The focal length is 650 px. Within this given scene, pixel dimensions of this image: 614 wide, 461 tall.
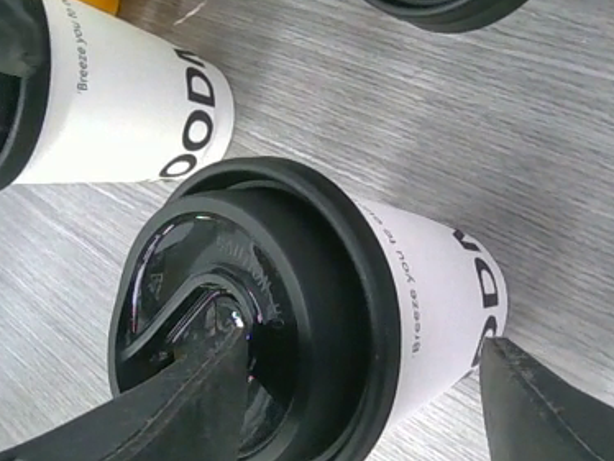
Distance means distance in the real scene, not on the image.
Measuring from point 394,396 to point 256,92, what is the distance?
208 millimetres

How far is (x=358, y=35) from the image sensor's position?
281 mm

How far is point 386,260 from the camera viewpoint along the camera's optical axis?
0.481 ft

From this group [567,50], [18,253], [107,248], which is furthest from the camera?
[18,253]

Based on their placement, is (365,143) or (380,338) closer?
(380,338)

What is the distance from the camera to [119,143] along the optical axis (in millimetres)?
277

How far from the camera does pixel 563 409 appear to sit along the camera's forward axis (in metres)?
0.092

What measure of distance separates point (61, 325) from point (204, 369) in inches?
13.14

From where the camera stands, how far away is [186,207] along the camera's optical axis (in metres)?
0.163

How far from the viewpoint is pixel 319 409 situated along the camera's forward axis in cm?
13.9

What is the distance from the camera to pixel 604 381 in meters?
0.211

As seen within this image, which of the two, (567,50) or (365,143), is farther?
(365,143)

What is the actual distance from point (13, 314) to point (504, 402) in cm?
41.7

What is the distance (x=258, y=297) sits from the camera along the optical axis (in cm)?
14.8

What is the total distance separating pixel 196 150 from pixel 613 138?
186 millimetres

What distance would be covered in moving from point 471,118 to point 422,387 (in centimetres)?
12.6

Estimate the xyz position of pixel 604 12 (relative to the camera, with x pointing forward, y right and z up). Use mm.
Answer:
(216, 103, 75)

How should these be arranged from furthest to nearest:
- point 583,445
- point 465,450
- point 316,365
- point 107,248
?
point 107,248 → point 465,450 → point 316,365 → point 583,445

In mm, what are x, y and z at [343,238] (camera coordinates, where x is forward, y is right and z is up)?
(145, 9, -2)

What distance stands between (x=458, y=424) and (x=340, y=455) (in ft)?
0.391

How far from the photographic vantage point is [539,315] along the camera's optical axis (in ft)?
0.744

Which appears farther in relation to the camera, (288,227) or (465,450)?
(465,450)

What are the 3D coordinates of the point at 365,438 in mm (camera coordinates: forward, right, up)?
(141, 13, -47)
